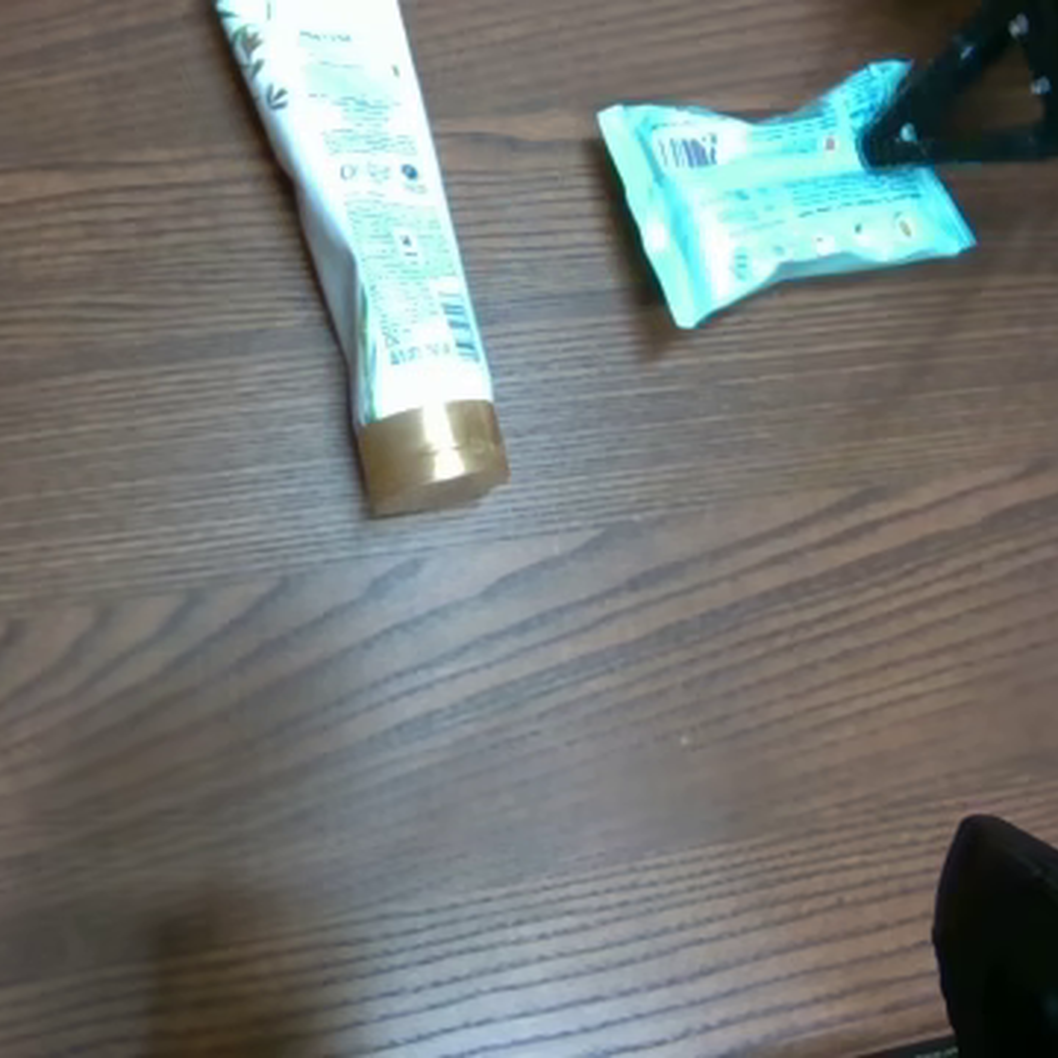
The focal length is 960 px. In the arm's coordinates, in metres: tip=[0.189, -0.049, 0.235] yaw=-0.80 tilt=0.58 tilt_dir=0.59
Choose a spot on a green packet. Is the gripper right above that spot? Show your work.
Green packet: at (759, 201)
Where the gripper would land: (334, 706)
Error right in the picture: about 0.152 m
Error up in the picture: about 0.185 m
Picture right, in the arm's axes = (cos(yaw), sin(yaw)) = (cos(-0.80), sin(-0.80)) = (0.697, -0.717)
Picture up, in the arm's axes = (-sin(yaw), cos(yaw)) = (0.717, 0.697)
Move = error right * picture right + error up * picture up = 0.152 * (0.697, -0.717) + 0.185 * (0.717, 0.697) = (0.239, 0.020) m
New position = tip + move = (0.189, -0.049) + (0.239, 0.020) = (0.428, -0.029) m
Distance to move = sqrt(0.239^2 + 0.020^2) = 0.240 m
Lined up (within 0.02 m)? 0.240 >= 0.02, so no
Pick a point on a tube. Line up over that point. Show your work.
Tube: at (321, 48)
Where the gripper would land: (334, 706)
Error right in the picture: about -0.010 m
Error up in the picture: about 0.228 m
Picture right, in the arm's axes = (cos(yaw), sin(yaw)) = (cos(-0.80), sin(-0.80)) = (0.697, -0.717)
Picture up, in the arm's axes = (-sin(yaw), cos(yaw)) = (0.717, 0.697)
Move = error right * picture right + error up * picture up = -0.010 * (0.697, -0.717) + 0.228 * (0.717, 0.697) = (0.157, 0.166) m
New position = tip + move = (0.189, -0.049) + (0.157, 0.166) = (0.346, 0.117) m
Distance to move = sqrt(0.157^2 + 0.166^2) = 0.228 m
Lined up before moving (within 0.02 m)? 0.228 >= 0.02, so no
